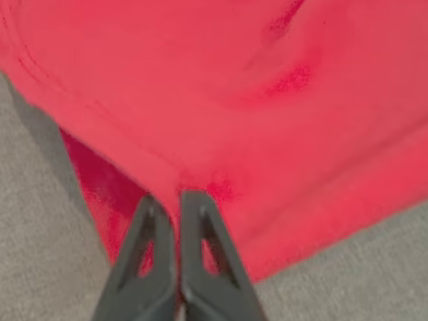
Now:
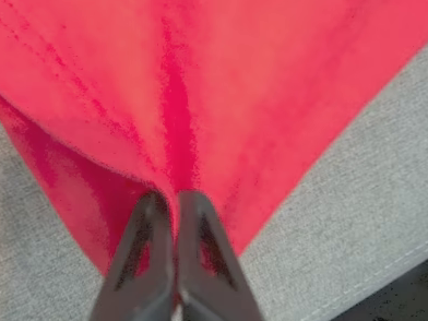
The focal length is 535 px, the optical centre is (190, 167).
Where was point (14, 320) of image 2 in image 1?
out of view
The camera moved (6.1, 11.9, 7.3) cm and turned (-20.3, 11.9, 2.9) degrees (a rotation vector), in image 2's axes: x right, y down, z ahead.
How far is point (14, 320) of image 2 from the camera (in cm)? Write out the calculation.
Match in image 1: out of view, so can't triangulate
Depth ≈ 18.9 cm
